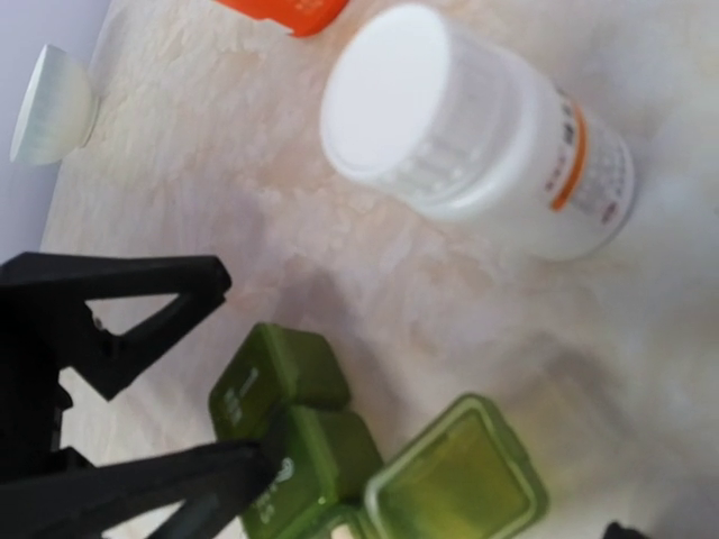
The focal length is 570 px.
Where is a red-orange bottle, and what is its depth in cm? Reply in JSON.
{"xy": [306, 17], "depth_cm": 20.7}
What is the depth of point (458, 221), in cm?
9.6
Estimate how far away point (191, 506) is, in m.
0.14
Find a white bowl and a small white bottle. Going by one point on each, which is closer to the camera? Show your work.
White bowl: at (58, 111), depth ≈ 47.0 cm
Small white bottle: at (440, 120), depth ≈ 7.6 cm
Compare the depths: 7.6 < 47.0
Closer to the camera: small white bottle
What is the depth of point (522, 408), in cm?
12.0
